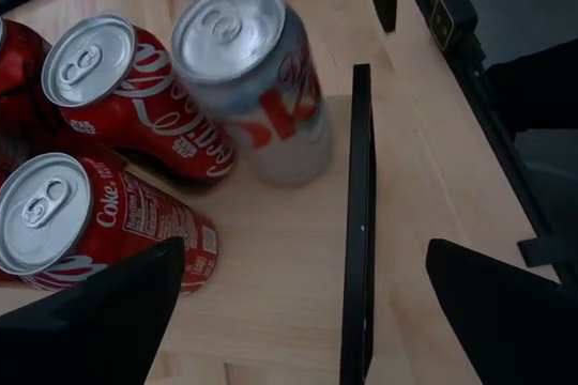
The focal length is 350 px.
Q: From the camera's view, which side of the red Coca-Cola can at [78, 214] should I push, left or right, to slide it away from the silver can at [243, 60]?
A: Right.
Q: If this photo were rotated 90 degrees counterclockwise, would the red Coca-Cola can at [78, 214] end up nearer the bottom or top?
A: Bottom.
